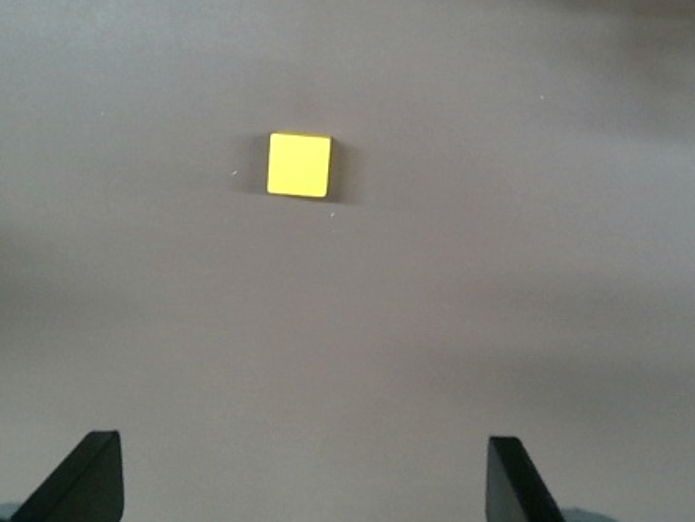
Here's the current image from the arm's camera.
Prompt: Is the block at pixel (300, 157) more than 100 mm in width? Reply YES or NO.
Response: NO

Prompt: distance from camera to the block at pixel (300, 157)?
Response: 20.4 in.

